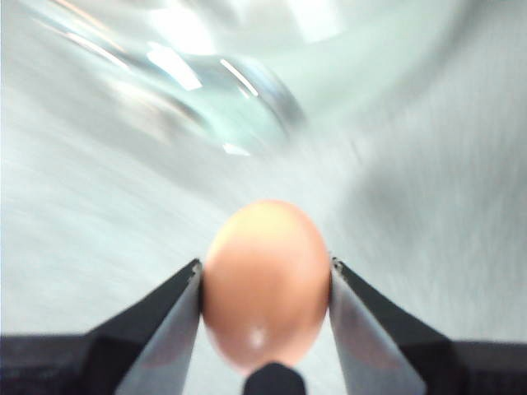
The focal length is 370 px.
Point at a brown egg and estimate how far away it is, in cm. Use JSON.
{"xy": [266, 271], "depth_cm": 10.8}
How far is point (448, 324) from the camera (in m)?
0.231
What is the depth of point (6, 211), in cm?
27.9
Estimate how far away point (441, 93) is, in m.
0.242
